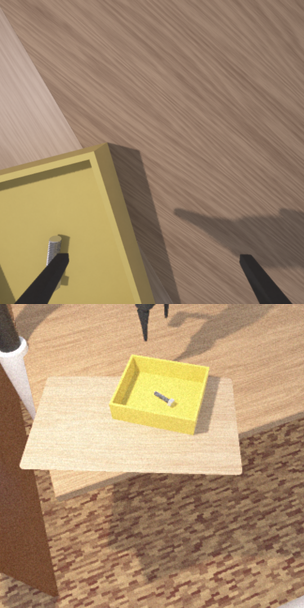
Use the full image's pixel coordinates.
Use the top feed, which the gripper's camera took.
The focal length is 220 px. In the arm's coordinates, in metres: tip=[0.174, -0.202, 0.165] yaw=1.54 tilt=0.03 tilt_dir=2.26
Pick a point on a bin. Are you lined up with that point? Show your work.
Bin: pixel (38, 212)
Going straight down, the gripper lands at: (152, 186)
Error right in the image ≈ -0.117 m
Error up in the image ≈ -0.027 m
Image right, in the arm's axes = (cos(yaw), sin(yaw)) = (cos(1.54), sin(1.54)) = (0.031, 1.000)
Image up, in the arm's axes = (-sin(yaw), cos(yaw)) = (-1.000, 0.031)
Move = error right · image right + error up · image up = -0.117 · (0.031, 1.000) + (-0.027) · (-1.000, 0.031) = (0.023, -0.118) m
Target = tip + move = (0.174, -0.202) + (0.023, -0.118) = (0.197, -0.320) m
Distance to move = √(0.023² + (-0.118)²) = 0.120 m
Lined up (within 0.02 m)? 0.120 ≥ 0.02, so no
